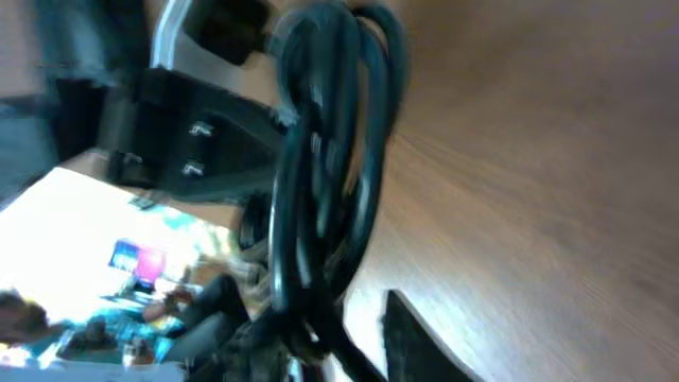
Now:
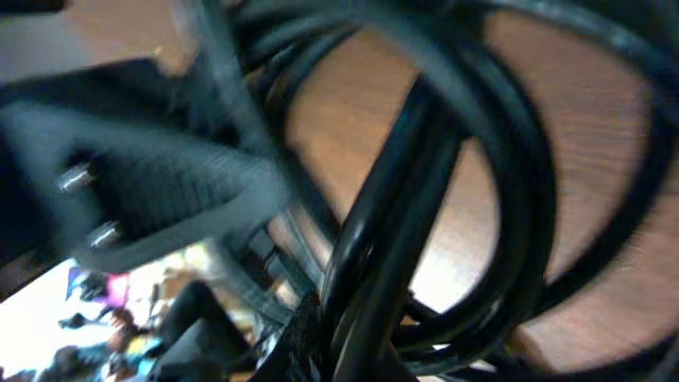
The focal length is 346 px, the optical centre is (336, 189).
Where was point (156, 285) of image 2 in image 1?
[188, 269]
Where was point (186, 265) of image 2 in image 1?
[219, 255]
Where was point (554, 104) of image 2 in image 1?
[640, 207]
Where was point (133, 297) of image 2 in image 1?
[165, 274]
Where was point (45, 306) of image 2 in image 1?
[89, 264]
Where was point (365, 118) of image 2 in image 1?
[429, 165]
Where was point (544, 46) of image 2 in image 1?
[639, 144]
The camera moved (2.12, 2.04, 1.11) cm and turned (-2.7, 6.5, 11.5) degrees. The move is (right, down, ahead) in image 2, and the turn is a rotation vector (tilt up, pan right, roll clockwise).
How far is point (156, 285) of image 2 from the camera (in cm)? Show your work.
Same point in image 1: (188, 269)
Lens distortion: small
Corrected for the turn = (188, 269) rotated by (2.7, -6.5, -11.5) degrees = (160, 289)
Parallax in x = 160 - 156 = 4 px, too small to triangulate
Depth ≈ 231.9 cm
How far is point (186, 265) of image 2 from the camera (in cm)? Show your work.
Same point in image 1: (219, 255)
Lens distortion: small
Corrected for the turn = (219, 255) rotated by (2.7, -6.5, -11.5) degrees = (190, 268)
Parallax in x = 190 - 186 = 4 px, too small to triangulate
Depth ≈ 249.4 cm
